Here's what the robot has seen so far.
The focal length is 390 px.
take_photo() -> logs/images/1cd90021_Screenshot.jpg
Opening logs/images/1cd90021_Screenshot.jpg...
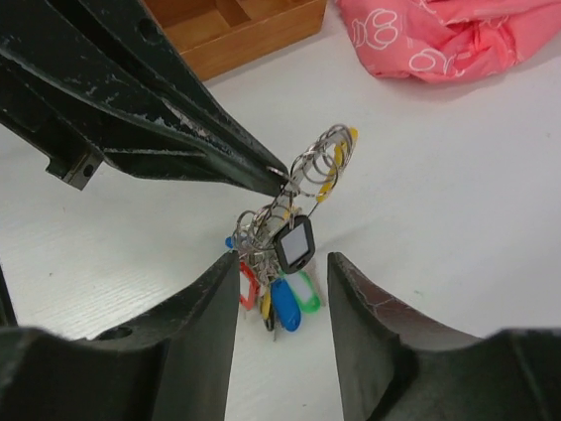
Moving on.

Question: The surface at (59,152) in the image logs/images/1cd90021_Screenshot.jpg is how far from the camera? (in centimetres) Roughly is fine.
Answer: I'd estimate 17 cm.

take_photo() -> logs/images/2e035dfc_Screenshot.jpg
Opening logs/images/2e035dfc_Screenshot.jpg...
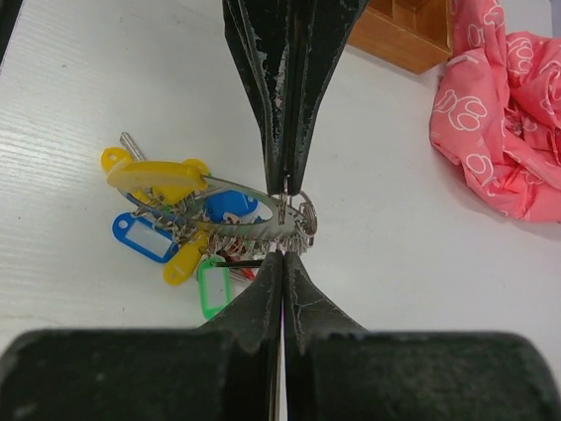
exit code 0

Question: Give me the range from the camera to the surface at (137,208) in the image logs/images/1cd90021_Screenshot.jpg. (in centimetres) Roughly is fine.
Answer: Somewhere near 35 cm.

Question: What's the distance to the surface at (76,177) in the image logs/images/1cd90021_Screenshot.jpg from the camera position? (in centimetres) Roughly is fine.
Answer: Its depth is about 18 cm.

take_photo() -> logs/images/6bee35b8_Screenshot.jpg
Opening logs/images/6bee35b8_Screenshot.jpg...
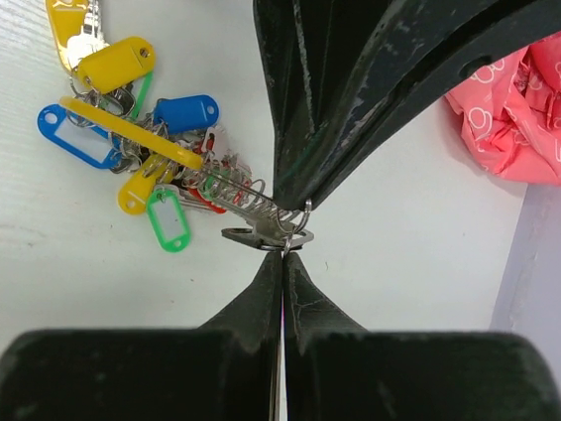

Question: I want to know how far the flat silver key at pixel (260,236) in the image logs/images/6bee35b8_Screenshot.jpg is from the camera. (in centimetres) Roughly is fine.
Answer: It's about 16 cm away.

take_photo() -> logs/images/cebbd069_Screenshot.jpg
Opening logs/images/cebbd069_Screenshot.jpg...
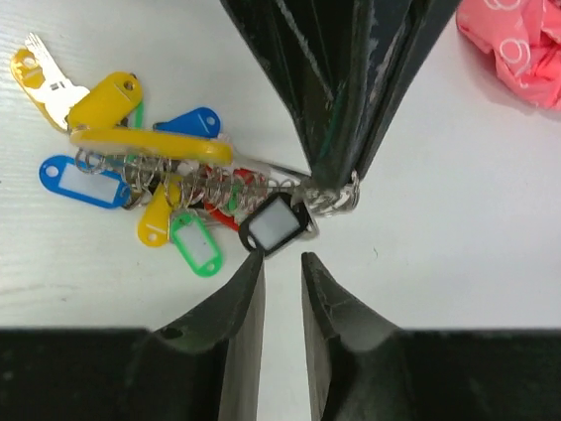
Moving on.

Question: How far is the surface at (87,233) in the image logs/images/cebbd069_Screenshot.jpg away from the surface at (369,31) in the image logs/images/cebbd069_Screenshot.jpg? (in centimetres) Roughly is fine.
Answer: It's about 21 cm.

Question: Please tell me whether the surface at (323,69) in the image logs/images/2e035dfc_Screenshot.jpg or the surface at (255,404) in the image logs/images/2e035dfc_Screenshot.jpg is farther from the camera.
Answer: The surface at (323,69) in the image logs/images/2e035dfc_Screenshot.jpg is further away.

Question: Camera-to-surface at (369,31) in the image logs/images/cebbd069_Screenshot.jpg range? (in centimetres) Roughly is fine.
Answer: Roughly 8 cm.

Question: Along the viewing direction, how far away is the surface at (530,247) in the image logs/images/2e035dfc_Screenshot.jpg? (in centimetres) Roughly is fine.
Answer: The surface at (530,247) in the image logs/images/2e035dfc_Screenshot.jpg sits about 51 cm away.

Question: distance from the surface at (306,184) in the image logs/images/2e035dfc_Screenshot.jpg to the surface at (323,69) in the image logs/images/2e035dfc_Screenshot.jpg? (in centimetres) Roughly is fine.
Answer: Straight line: 23 cm.

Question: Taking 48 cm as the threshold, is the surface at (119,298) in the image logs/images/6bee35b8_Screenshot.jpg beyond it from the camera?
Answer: Nope.

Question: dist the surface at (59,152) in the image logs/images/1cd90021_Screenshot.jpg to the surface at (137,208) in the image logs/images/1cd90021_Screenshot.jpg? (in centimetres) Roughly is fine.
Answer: Around 18 cm.

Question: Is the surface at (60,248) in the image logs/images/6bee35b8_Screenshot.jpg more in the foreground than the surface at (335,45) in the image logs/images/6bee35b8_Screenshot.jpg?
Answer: Nope.

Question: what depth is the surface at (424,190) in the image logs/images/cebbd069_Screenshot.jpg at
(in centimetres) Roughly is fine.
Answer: Roughly 37 cm from the viewpoint.

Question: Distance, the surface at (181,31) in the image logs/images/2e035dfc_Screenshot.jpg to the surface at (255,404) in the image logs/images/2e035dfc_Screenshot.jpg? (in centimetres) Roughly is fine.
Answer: 32 cm or so.

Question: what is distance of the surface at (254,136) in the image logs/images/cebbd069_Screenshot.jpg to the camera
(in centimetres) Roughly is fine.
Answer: I'd estimate 28 cm.

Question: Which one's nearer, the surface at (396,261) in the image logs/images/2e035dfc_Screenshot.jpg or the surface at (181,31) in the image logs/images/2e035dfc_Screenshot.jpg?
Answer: That would be the surface at (181,31) in the image logs/images/2e035dfc_Screenshot.jpg.

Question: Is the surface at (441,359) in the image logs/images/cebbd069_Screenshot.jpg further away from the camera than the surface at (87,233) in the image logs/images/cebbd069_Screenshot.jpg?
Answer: Nope.

